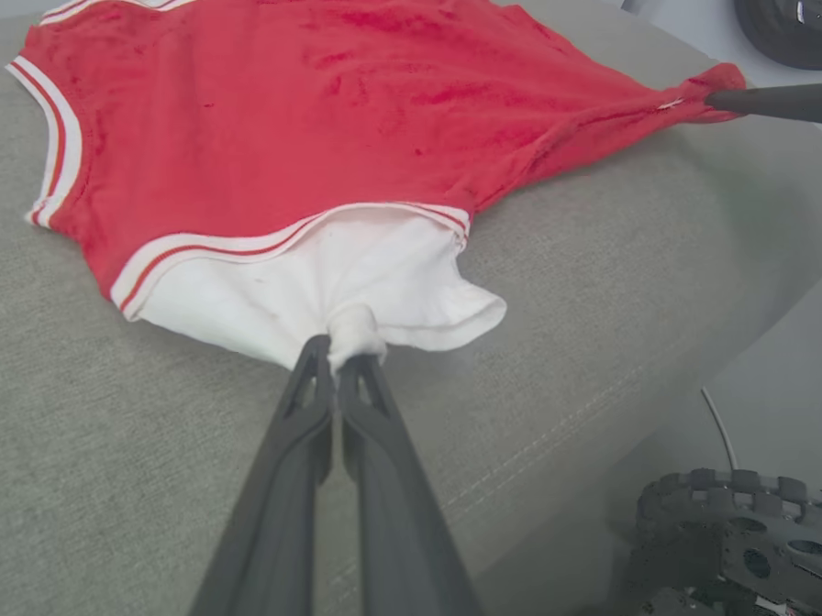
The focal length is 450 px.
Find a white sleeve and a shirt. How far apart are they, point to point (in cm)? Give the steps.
White sleeve: pixel (337, 283), depth: about 16.5 cm
Shirt: pixel (318, 111), depth: about 28.8 cm
Offset across the image: about 12.1 cm
Depth offset = 28.8 - 16.5 = 12.3 cm
Total distance = sqrt(offset across the image^2 + depth offset^2) = sqrt(12.1^2 + 12.3^2) = 17.3 cm
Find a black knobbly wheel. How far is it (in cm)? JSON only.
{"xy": [760, 541], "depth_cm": 39.1}
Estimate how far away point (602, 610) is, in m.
0.397
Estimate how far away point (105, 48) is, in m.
0.295
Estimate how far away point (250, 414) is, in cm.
18.6
